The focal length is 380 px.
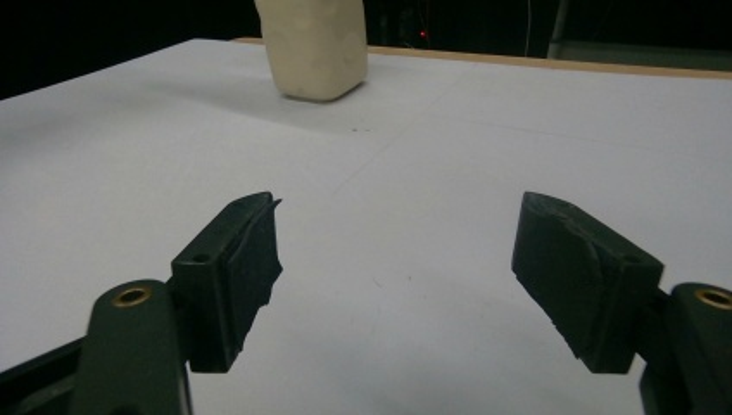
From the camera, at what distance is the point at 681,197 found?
0.21 m

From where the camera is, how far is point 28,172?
0.30 meters

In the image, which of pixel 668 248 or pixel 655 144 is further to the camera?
pixel 655 144

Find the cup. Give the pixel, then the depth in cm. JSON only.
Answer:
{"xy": [313, 45], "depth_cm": 32.7}

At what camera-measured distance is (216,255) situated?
0.07 metres

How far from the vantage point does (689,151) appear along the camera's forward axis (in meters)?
0.25

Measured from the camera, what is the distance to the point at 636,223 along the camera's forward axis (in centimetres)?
20.0

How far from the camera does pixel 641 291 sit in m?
0.07

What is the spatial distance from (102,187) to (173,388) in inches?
11.32

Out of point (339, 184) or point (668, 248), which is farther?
point (339, 184)

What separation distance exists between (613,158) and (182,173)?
306mm

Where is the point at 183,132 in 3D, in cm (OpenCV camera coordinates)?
(-16.6, -7.0, 34.3)

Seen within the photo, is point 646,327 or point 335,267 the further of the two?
point 335,267

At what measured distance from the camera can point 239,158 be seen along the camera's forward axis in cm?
29.3

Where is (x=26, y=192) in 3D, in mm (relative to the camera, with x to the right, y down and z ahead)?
(-254, -12, 280)

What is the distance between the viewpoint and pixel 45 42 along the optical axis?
674 millimetres

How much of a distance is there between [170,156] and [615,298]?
1.046 ft

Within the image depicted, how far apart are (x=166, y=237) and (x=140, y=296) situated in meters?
0.17
